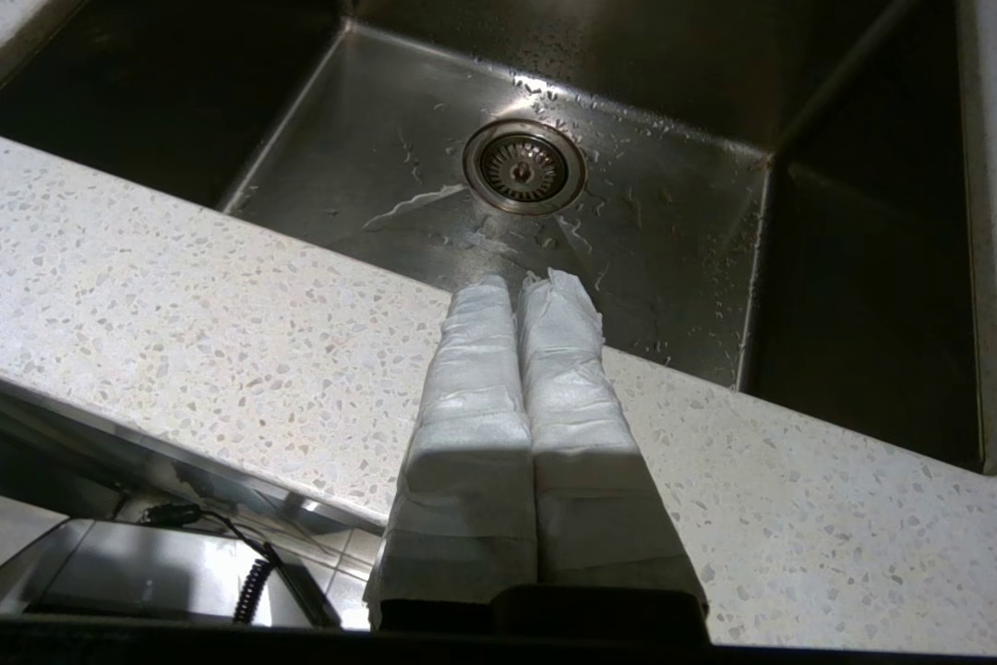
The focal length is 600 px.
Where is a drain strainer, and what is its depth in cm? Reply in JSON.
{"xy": [522, 160], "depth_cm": 57.9}
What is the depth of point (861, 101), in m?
0.471
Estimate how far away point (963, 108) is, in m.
0.347
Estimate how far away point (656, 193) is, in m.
0.568
